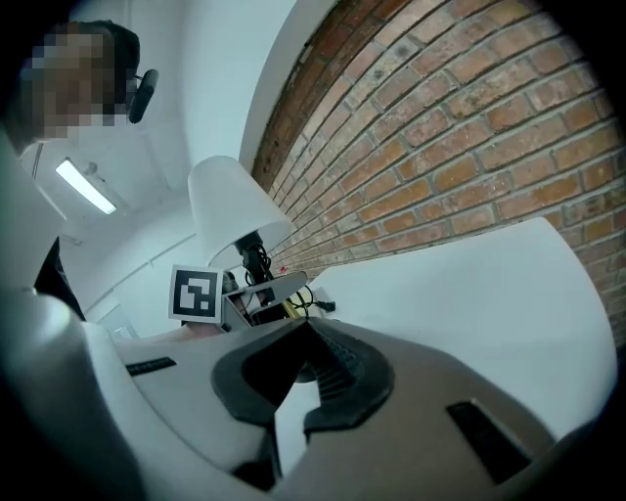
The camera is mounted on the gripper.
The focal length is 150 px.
(1) Please tell me the depth of pixel (359, 254) as seen from the camera. Reply in plain English.
Solution: Seen from the camera, pixel (359, 254) lies at a depth of 22.6 in.
(2) Please tell me the depth of pixel (270, 278) as seen from the camera. Reply in plain English.
Solution: Seen from the camera, pixel (270, 278) lies at a depth of 9.3 in.
(3) Please tell me the depth of pixel (175, 267) as seen from the camera. Reply in plain English.
Solution: Seen from the camera, pixel (175, 267) lies at a depth of 5.6 in.
(4) Please tell me the depth of pixel (227, 301) as seen from the camera. Reply in plain English.
Solution: Seen from the camera, pixel (227, 301) lies at a depth of 6.2 in.
(5) Please tell me the depth of pixel (399, 249) as seen from the camera. Reply in plain English.
Solution: Seen from the camera, pixel (399, 249) lies at a depth of 17.0 in.
(6) Please tell me the depth of pixel (266, 283) as seen from the camera. Reply in plain English.
Solution: Seen from the camera, pixel (266, 283) lies at a depth of 8.0 in.
